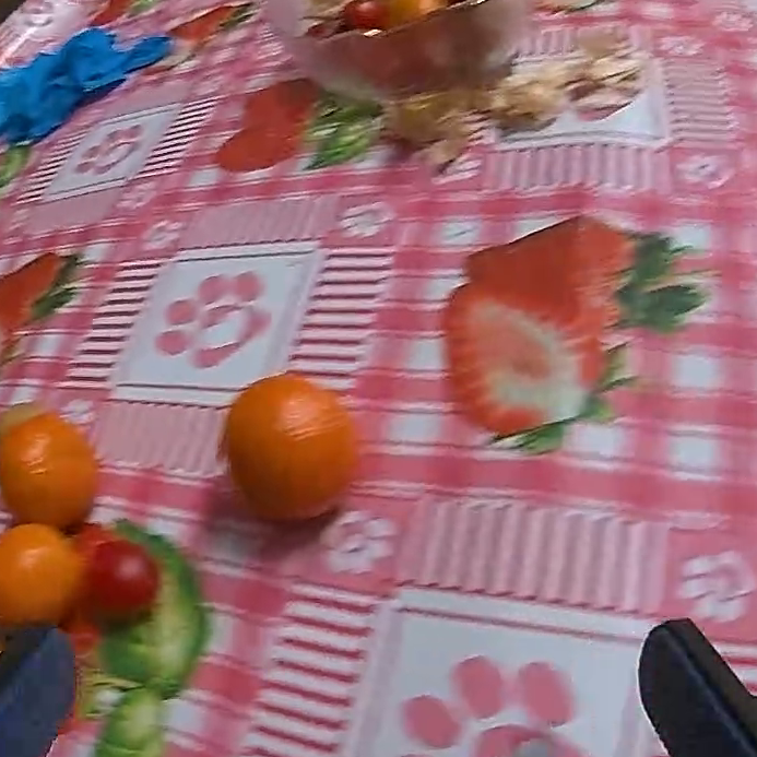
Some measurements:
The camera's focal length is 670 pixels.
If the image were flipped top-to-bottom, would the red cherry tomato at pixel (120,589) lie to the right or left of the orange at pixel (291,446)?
left
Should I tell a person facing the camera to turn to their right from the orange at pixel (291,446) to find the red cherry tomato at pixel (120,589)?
yes
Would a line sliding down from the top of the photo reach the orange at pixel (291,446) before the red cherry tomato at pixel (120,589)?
yes
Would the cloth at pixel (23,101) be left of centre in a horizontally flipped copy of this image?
no
